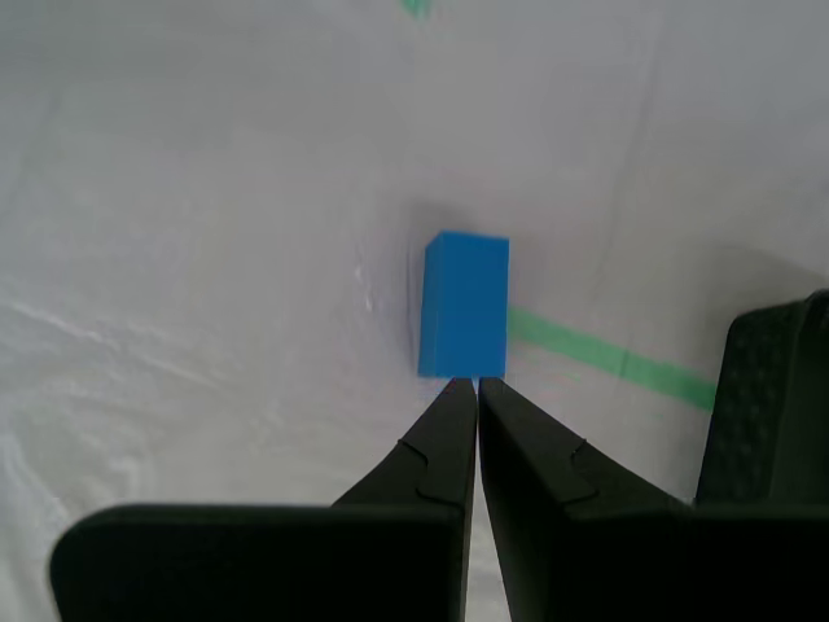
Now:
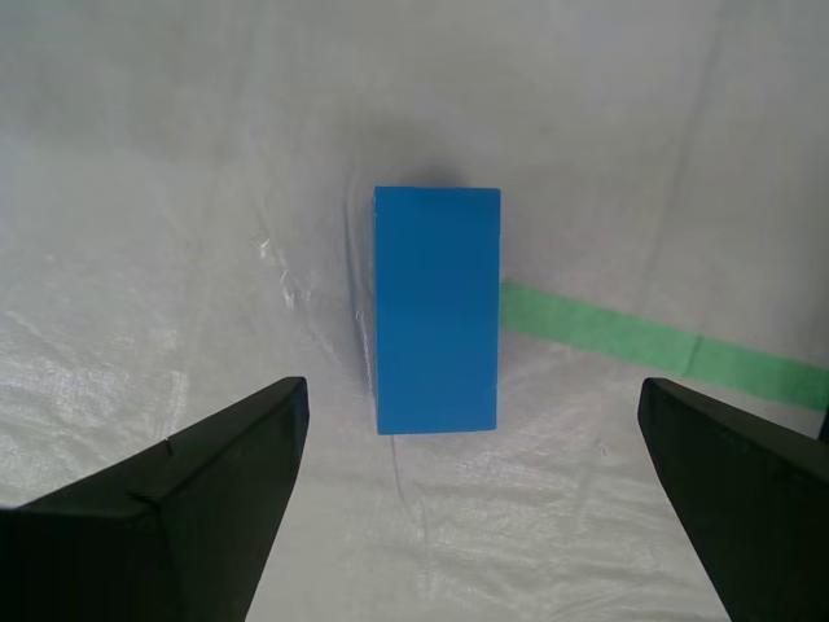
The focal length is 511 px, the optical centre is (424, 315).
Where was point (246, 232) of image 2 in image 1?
[347, 261]
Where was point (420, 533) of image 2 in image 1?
hidden
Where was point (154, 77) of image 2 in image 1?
[302, 167]
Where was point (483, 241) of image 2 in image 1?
[498, 267]
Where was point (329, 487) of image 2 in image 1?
[385, 436]
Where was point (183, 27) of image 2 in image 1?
[322, 143]
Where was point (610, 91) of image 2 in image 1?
[566, 199]
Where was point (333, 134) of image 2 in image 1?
[404, 208]
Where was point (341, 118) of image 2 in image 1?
[409, 200]
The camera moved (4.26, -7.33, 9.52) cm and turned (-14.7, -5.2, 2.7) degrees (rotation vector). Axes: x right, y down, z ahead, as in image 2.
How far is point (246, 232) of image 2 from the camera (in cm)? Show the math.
Same point in image 1: (347, 261)
Lens distortion: small
Corrected for the turn = (347, 261) rotated by (14.7, 5.2, -2.7) degrees = (385, 126)
Shift in x = 385 - 246 = 139 px
Pixels from centre = 385 - 424 = -39 px
Depth = (focal length * move right - pixels from centre * move ahead) / shift = (511 * 4.26 - (-39) * 9.52) / 139 = (2176.86 - (-371.28)) / 139 = 2548.14 / 139 = 18.3 cm
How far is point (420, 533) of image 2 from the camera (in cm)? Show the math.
Same point in image 1: hidden, so can't triangulate
Depth ~ 20.3 cm
